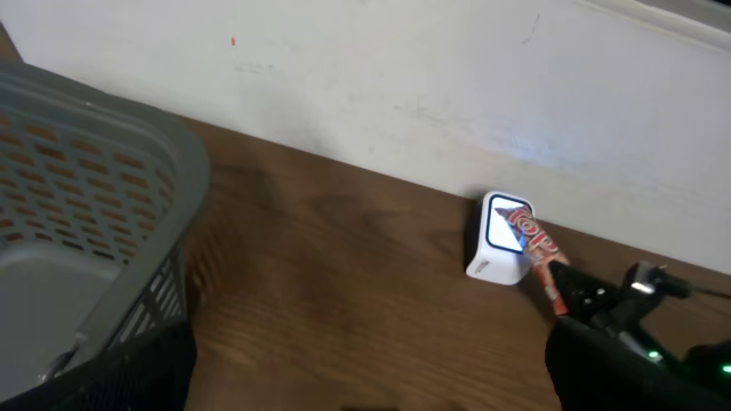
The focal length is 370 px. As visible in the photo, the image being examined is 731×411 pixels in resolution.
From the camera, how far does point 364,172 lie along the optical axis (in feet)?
2.142

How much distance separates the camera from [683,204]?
0.606m

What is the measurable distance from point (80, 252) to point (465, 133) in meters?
0.536

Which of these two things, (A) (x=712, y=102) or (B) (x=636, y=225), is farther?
(B) (x=636, y=225)

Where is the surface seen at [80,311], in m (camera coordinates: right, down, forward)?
(-0.330, 0.120, 0.420)

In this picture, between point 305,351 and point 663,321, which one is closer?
point 305,351

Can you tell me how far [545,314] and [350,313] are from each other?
31.0 centimetres

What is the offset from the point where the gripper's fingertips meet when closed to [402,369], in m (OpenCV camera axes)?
(0.045, 0.177, 0.383)

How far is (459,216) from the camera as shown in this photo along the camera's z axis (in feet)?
2.126

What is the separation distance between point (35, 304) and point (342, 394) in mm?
364

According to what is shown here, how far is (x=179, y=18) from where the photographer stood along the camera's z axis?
19.60 inches

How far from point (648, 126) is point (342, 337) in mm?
503

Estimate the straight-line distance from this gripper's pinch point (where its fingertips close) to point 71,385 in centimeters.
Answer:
5.9

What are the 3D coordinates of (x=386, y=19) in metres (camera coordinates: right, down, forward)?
(0.022, -0.228, 0.452)

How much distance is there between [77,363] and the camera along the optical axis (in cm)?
17.7

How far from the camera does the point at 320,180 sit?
24.39 inches

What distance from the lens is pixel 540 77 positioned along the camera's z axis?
1.554ft

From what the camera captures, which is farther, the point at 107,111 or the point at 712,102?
the point at 712,102

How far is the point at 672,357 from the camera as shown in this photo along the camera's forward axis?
0.391 m

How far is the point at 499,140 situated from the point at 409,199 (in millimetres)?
175

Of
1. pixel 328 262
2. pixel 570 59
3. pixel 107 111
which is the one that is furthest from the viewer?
pixel 328 262

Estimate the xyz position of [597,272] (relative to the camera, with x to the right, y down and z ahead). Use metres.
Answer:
(0.404, 0.117, 0.649)

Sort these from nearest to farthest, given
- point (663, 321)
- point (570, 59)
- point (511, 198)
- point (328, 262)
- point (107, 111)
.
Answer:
point (107, 111)
point (570, 59)
point (328, 262)
point (511, 198)
point (663, 321)

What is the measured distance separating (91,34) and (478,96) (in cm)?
56.8

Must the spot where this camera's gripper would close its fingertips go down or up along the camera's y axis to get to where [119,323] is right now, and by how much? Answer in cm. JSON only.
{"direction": "down", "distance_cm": 2.9}

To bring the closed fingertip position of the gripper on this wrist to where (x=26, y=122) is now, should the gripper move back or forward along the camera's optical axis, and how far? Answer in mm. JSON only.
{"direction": "forward", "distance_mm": 194}

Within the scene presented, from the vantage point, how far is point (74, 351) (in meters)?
0.182
